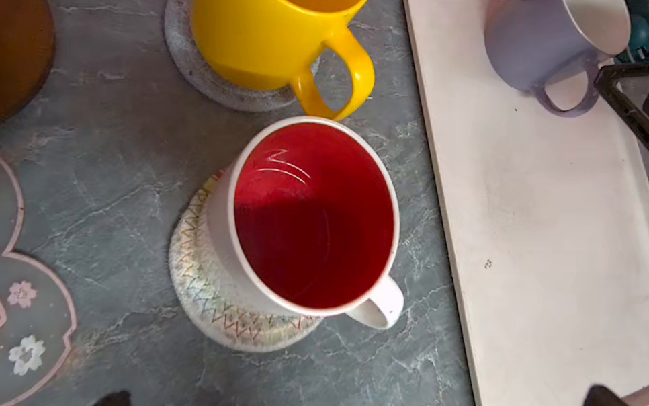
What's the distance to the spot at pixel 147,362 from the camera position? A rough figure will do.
The camera is 25 cm from the spot at pixel 147,362.
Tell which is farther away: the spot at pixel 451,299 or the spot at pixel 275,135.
I think the spot at pixel 451,299.
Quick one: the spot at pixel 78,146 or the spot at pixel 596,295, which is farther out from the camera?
The spot at pixel 596,295, it's more distant.
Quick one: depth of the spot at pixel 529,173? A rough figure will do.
Its depth is about 39 cm.
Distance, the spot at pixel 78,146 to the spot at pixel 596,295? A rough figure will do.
The distance is about 41 cm.
